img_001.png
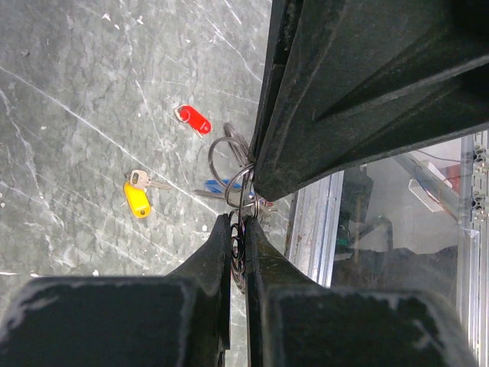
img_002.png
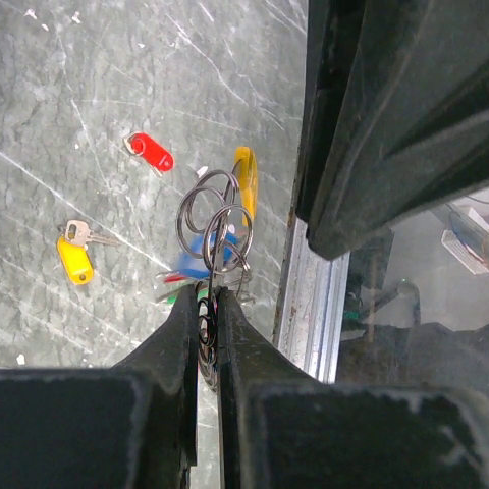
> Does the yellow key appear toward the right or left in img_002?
left
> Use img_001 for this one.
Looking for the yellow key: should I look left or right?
left
